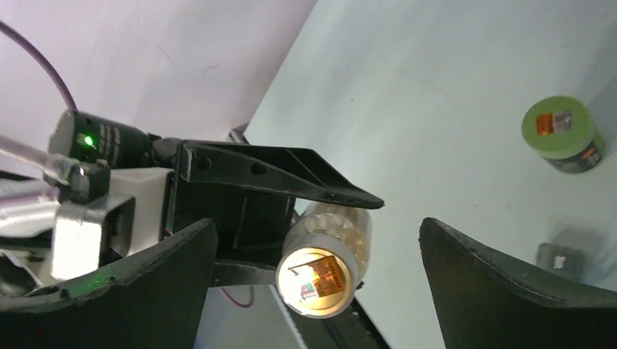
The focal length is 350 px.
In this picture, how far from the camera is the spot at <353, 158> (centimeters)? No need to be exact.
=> 57 centimeters.
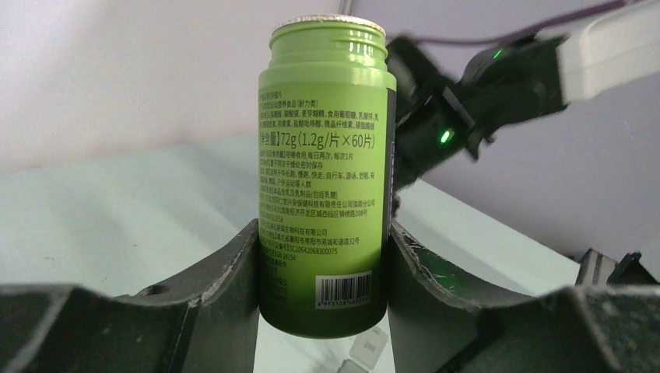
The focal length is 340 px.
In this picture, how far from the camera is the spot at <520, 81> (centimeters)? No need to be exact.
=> 26 centimeters.
